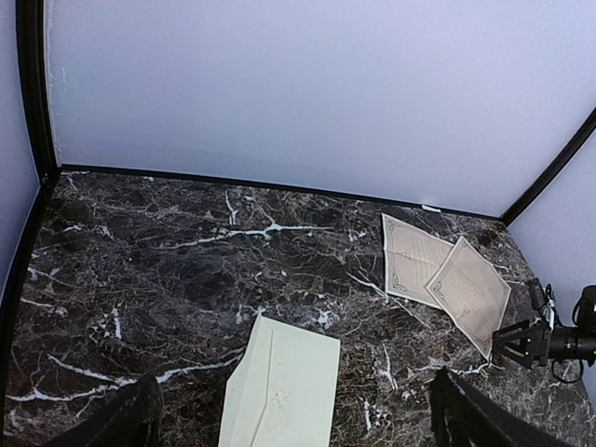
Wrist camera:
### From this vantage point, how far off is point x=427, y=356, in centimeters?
About 43.0 centimeters from the camera.

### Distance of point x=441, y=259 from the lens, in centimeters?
58.9 centimeters from the camera.

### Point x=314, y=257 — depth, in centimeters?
Roughly 48.6 centimeters.

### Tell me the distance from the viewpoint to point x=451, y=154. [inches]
24.4 inches.

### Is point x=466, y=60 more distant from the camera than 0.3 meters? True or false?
true

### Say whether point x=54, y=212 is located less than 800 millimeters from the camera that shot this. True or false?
true

